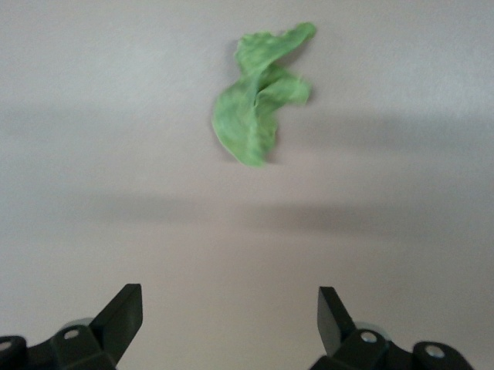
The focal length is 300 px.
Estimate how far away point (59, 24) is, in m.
0.286
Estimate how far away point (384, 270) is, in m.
0.331
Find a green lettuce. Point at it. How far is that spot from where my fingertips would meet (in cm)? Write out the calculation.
Where the fingertips would meet: pixel (230, 301), depth ≈ 16.4 cm
Green lettuce: pixel (244, 121), depth ≈ 29.5 cm
Forward = object depth − fingertip depth = 29.5 − 16.4 = 13.1 cm
Right of the fingertips ≈ 0.5 cm
Down from the fingertips ≈ -12.8 cm
Distance = √(forward² + right² + down²) = √(13.1² + 0.5² + (-12.8)²) = 18.3 cm
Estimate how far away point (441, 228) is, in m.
0.313
